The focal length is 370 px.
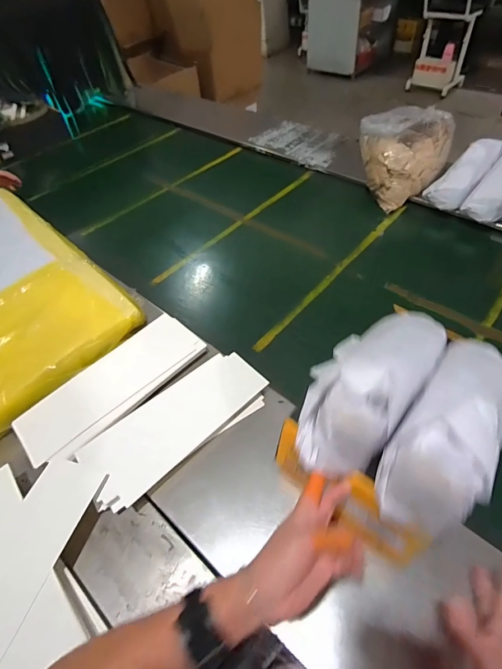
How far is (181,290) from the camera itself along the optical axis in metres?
1.01

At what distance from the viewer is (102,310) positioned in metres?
0.78

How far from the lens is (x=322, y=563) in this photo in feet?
1.39

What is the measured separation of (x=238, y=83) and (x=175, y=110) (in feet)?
1.56

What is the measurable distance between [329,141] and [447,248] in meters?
0.65

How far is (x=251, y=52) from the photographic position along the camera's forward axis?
7.623 feet

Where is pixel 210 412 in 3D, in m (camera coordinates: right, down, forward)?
(-0.071, 0.138, 0.673)

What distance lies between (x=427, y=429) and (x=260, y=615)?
9.47 inches

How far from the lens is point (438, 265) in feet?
3.67

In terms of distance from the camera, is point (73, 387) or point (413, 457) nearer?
point (413, 457)

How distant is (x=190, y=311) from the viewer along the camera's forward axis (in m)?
1.01

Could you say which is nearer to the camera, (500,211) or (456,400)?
(456,400)

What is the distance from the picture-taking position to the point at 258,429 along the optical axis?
0.66m

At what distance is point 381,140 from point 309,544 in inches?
41.75

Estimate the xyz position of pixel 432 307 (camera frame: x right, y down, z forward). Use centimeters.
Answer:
(41.9, -6.3, 83.8)

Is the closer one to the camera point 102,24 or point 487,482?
point 487,482

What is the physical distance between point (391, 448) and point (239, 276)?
688 millimetres

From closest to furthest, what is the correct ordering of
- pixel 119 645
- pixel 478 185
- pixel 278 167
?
pixel 119 645
pixel 478 185
pixel 278 167

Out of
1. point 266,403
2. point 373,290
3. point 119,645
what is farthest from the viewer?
point 373,290

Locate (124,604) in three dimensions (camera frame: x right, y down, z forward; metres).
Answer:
(-0.174, 0.372, 0.542)

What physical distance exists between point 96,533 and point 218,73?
2653 mm

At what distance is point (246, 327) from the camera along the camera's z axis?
995 millimetres

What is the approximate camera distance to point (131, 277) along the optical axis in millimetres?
1208
